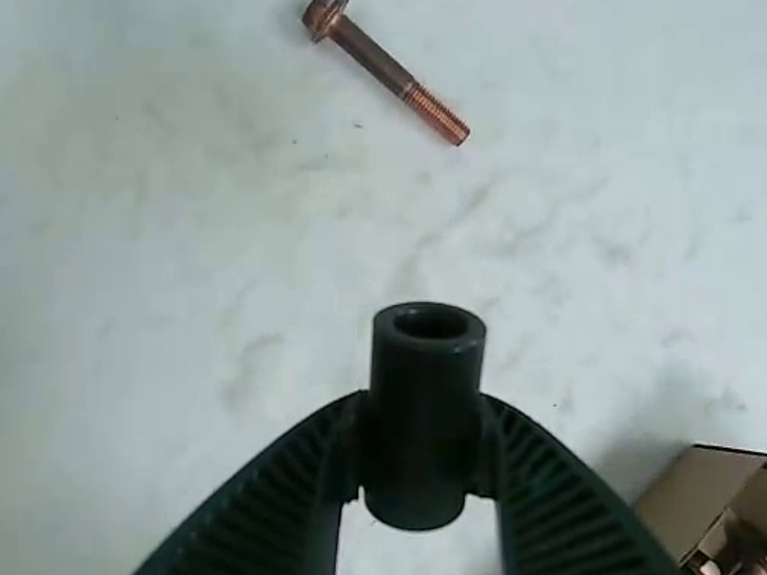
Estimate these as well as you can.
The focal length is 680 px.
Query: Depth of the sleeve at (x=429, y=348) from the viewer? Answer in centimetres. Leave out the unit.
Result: 12
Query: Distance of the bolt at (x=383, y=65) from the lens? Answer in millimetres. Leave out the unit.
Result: 261
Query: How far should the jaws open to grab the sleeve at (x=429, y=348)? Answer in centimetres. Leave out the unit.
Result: 2
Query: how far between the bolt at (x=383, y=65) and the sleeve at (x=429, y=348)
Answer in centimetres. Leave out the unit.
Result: 18
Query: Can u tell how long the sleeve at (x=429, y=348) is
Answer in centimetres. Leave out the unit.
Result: 4
